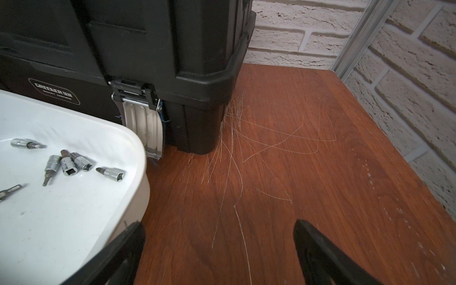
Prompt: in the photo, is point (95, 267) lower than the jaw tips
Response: yes

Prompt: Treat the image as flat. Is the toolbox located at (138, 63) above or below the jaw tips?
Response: above

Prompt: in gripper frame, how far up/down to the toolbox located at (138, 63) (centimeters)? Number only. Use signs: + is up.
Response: 8.2

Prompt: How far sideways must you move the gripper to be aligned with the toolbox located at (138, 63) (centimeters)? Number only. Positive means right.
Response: -6.3

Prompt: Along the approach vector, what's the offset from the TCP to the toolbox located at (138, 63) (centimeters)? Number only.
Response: 7.0

